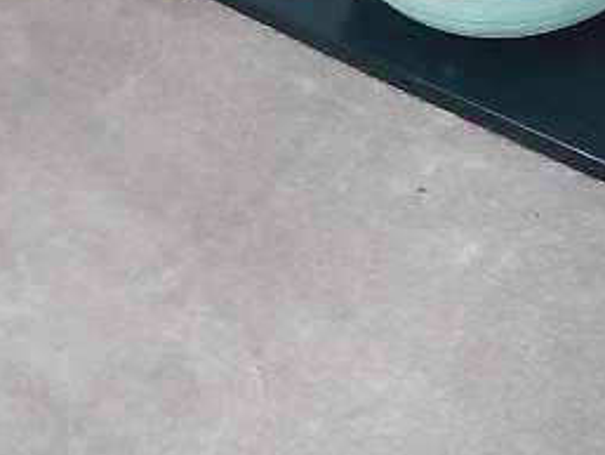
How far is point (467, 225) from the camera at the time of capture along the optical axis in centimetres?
33.2

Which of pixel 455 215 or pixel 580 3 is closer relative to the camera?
pixel 580 3

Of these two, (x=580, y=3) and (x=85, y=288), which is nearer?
(x=580, y=3)

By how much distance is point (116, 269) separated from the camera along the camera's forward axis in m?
0.34

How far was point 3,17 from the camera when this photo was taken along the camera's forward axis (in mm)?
396

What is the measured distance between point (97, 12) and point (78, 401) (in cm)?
15.0

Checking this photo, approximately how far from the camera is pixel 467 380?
0.31 m

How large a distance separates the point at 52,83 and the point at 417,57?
0.13 meters

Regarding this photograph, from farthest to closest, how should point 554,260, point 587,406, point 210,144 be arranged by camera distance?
1. point 210,144
2. point 554,260
3. point 587,406

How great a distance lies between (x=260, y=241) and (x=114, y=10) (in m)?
0.11

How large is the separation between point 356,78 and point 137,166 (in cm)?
7.8

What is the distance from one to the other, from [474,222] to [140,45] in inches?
5.32

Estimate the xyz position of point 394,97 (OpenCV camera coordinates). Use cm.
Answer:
(2.9, -4.2, 35.7)

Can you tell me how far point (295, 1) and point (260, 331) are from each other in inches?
4.79

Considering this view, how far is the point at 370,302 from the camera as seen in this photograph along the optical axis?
1.063ft

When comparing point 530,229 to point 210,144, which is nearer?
point 530,229

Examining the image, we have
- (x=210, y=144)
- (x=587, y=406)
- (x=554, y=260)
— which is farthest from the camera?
(x=210, y=144)

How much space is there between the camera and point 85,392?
0.32 m

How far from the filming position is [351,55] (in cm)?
36.0

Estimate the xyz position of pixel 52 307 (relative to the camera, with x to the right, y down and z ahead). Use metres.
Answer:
(-0.080, 0.026, 0.337)

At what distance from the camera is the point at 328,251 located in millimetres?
334

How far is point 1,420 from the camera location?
0.32 meters

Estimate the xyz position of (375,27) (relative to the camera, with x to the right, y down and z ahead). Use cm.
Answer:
(2.3, -6.6, 36.7)
